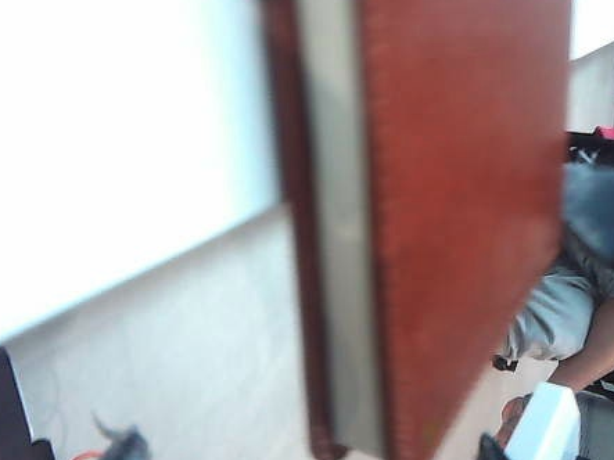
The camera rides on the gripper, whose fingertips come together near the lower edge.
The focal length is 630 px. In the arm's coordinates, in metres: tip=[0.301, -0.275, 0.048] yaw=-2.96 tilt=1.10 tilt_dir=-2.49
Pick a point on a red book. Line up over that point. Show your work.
Red book: at (467, 147)
Where the gripper would land: (207, 424)
Error right in the picture ≈ 0.049 m
Error up in the picture ≈ 0.047 m
Picture right, in the arm's axes = (cos(yaw), sin(yaw)) = (cos(-2.96), sin(-2.96)) = (-0.984, -0.181)
Picture up, in the arm's axes = (-sin(yaw), cos(yaw)) = (0.181, -0.984)
Move = error right * picture right + error up * picture up = 0.049 * (-0.984, -0.181) + 0.047 * (0.181, -0.984) = (-0.040, -0.055) m
New position = tip + move = (0.301, -0.275) + (-0.040, -0.055) = (0.261, -0.330) m
Length of the move = sqrt((-0.040)^2 + (-0.055)^2) = 0.068 m
Lined up before moving (within 0.02 m)? 0.068 >= 0.02, so no
